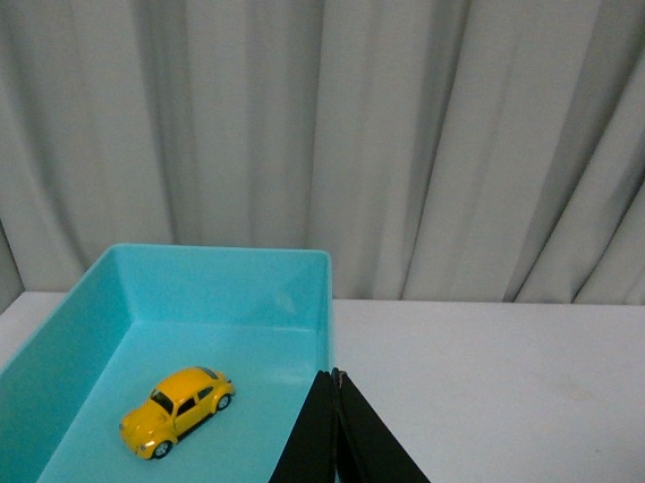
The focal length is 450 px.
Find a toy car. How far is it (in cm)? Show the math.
Pixel: (193, 393)
Opposite edges: (128, 446), (220, 373)
Apparent size = √((220 - 128)² + (446 - 373)²) = 117 px
True size ≈ 9.7 cm
Depth = focal length · true size / apparent size = 450 · 9.7 / 117 = 37.3 cm
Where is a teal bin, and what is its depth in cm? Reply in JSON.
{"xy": [34, 464], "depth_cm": 34.6}
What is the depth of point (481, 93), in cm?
42.9
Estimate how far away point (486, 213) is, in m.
0.51
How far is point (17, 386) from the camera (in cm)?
32.7
